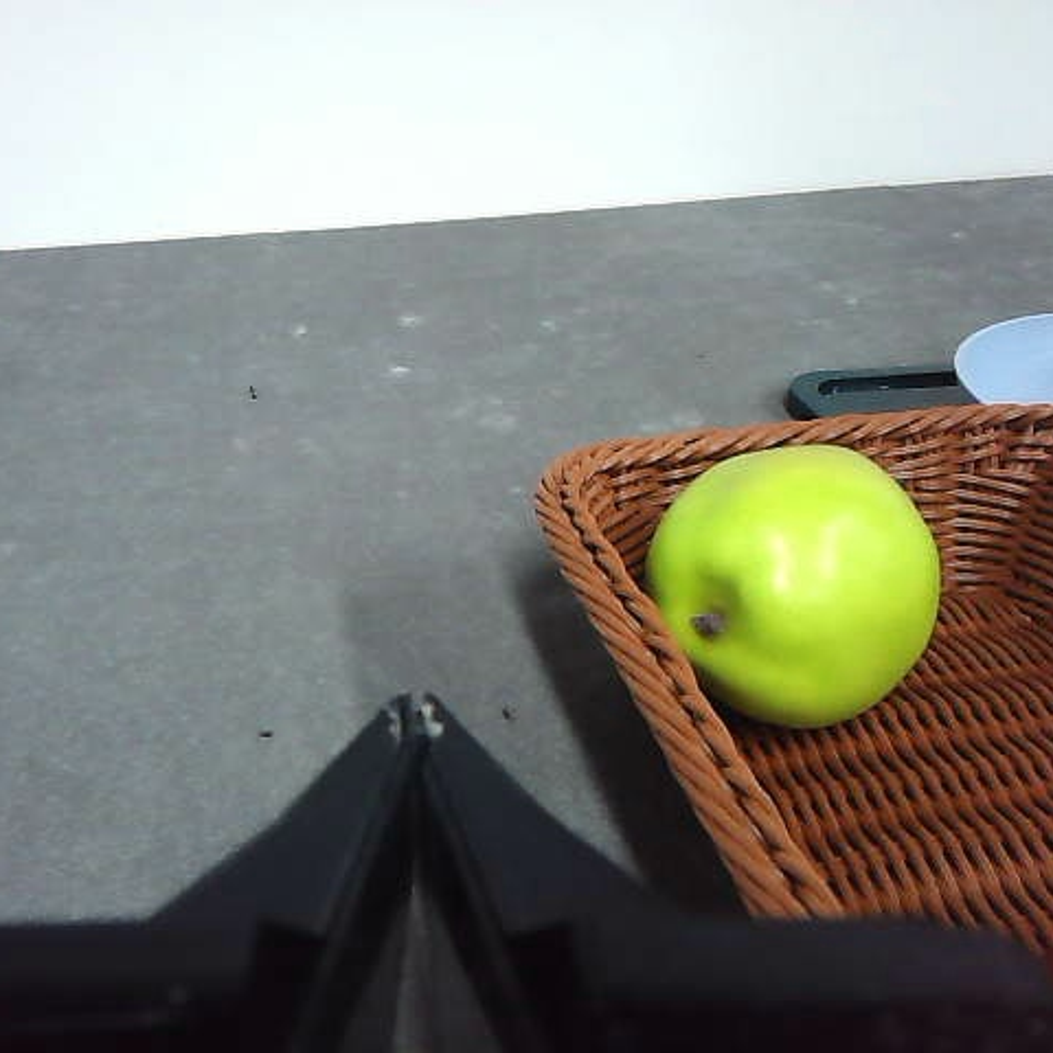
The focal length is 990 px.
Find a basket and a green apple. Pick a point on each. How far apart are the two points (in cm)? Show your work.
Basket: at (639, 628), depth: about 23.3 cm
Green apple: at (797, 584), depth: about 23.9 cm
Offset in the image plane: about 4.0 cm
Depth offset = 23.9 - 23.3 = 0.6 cm
Distance = sqrt(offset in the image plane^2 + depth offset^2) = sqrt(4.0^2 + 0.6^2) = 4.0 cm
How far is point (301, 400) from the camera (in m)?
0.489
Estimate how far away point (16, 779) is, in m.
0.286
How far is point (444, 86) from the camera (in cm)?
68.6
